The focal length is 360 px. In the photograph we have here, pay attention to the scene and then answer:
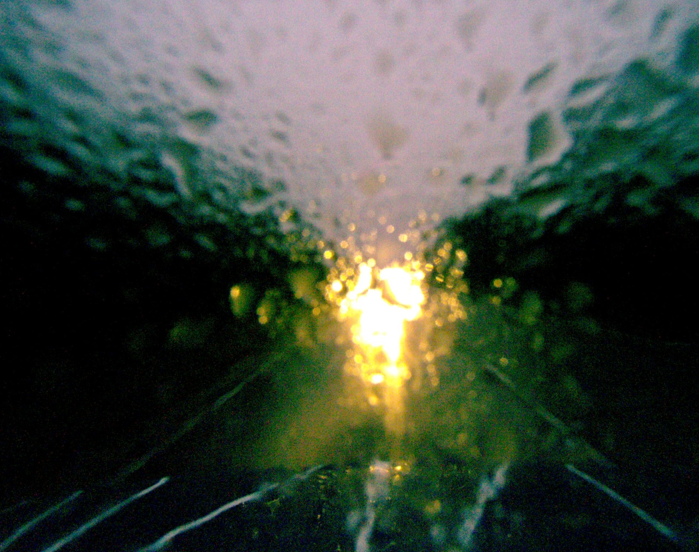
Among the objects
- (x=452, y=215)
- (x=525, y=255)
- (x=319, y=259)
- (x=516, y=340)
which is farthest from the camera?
(x=452, y=215)

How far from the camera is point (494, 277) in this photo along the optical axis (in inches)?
1271

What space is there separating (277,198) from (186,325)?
1431 inches

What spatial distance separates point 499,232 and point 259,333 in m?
32.9

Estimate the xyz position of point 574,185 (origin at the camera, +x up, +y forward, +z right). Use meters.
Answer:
(5.99, 22.98, 14.88)

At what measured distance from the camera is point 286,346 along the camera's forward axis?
9605 mm

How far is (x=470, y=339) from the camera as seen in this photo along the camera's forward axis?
915 cm

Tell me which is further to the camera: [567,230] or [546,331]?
[567,230]

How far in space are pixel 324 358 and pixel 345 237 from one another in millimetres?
5343

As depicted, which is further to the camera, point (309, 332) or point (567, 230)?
point (567, 230)

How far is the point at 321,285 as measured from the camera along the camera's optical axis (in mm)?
40574

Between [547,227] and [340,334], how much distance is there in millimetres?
19958

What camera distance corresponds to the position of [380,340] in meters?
9.29

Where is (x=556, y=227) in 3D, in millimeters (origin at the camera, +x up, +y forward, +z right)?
(3430, 24628, 14608)

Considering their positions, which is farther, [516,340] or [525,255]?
[525,255]

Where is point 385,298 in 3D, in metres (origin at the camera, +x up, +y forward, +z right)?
(-1.43, 23.56, 2.32)

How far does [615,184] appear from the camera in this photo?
18284 millimetres

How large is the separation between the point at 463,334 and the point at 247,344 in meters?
5.74

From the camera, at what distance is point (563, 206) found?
21.5 meters

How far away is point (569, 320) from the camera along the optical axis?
11296 millimetres

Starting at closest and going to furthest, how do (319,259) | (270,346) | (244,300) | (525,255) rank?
(270,346) → (244,300) → (525,255) → (319,259)

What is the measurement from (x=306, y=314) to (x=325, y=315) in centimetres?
111

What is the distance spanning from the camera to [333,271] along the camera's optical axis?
51900 mm
